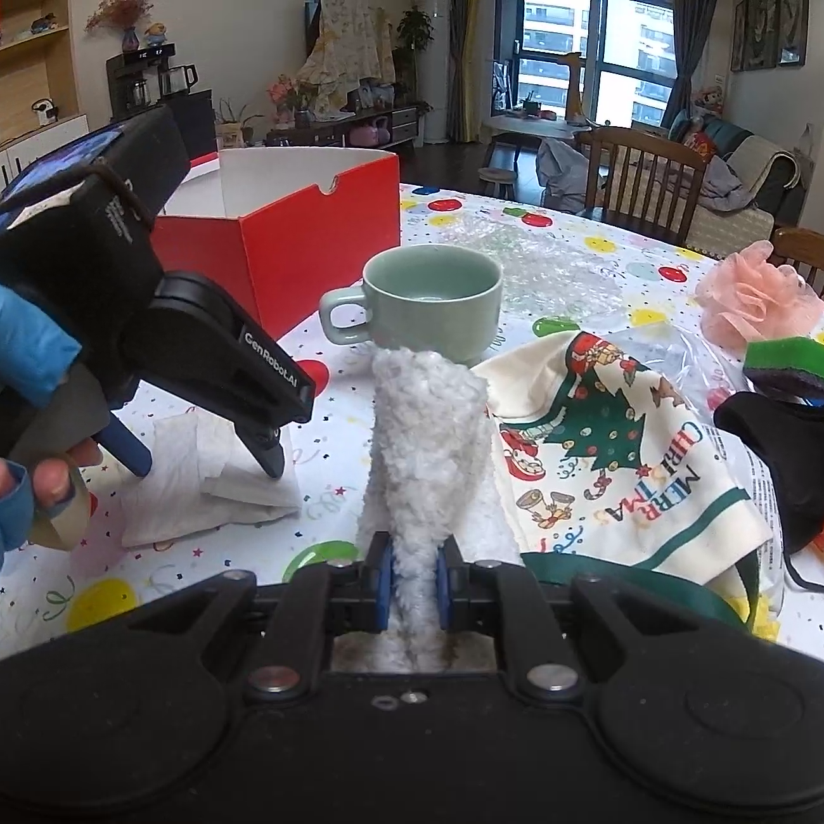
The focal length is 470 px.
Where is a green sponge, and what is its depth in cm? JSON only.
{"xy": [800, 367], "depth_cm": 23.3}
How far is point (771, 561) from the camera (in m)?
0.184
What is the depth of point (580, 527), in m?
0.211
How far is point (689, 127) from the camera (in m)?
2.816
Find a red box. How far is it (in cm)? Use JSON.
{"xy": [283, 227], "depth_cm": 31.1}
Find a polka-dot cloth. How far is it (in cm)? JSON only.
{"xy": [46, 593], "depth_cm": 19.6}
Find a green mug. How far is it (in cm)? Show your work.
Location: (441, 319)
Edge pixels: (349, 288), (499, 310)
Span in pixels = sqrt((499 - 349)^2 + (310 - 288)^2) = 152 px
Physical span: about 9.2 cm
Distance from the camera = focal length * physical span / span in pixels = 470 * 9.2 / 152 = 28.4 cm
